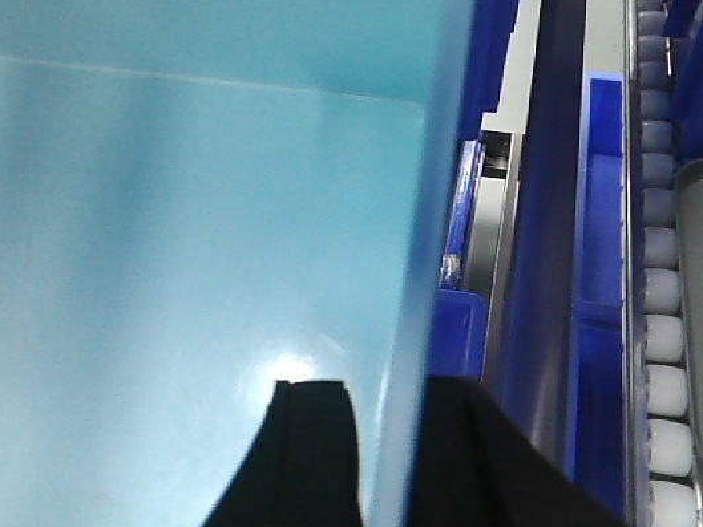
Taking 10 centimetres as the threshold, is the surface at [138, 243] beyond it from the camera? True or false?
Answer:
true
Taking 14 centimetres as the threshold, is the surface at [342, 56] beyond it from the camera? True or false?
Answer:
true
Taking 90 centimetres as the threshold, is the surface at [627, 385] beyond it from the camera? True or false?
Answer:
false
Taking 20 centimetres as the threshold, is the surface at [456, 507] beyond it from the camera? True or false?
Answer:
false
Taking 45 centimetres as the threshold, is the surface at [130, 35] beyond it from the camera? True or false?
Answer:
false
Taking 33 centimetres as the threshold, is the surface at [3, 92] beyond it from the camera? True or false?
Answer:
false
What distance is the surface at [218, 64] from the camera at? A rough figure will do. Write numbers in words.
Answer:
twenty-four centimetres
